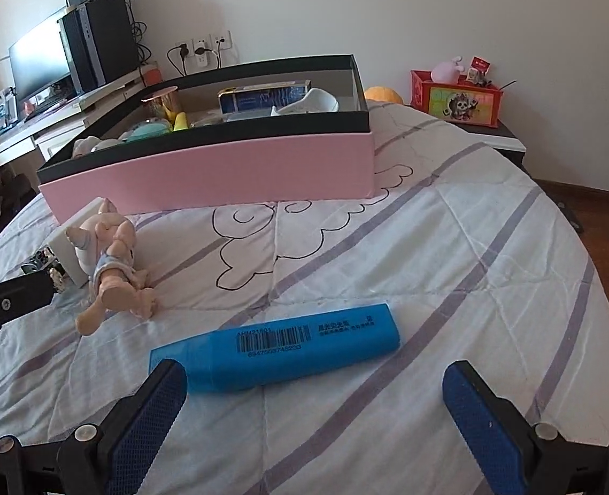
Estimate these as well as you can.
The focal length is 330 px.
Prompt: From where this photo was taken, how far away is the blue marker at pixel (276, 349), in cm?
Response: about 12.1 centimeters

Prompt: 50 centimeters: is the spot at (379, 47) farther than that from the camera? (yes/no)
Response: yes

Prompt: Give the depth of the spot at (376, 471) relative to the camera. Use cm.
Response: about 9.1 centimeters

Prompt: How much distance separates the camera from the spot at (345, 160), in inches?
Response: about 7.8 inches

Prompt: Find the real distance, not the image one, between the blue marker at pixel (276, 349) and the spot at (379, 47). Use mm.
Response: about 1382 millimeters

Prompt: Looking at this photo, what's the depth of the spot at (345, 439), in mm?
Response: about 102 millimeters

